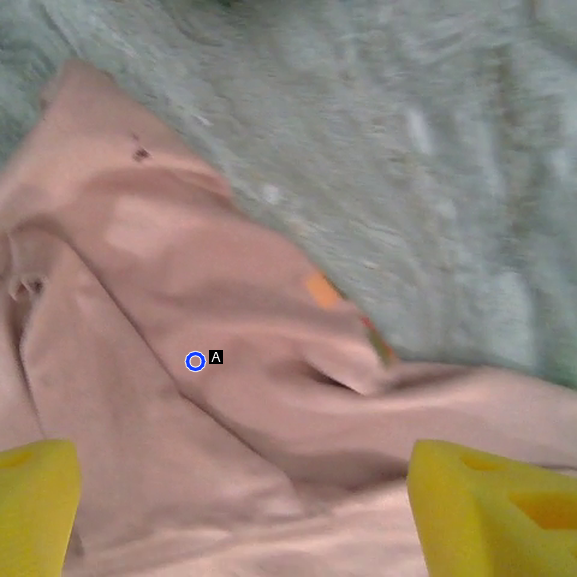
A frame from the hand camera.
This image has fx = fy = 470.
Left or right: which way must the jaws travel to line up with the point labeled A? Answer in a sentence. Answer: It's left for the point labeled A.
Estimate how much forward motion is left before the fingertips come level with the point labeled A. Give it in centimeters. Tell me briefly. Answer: Approximately 14.1 centimetres.
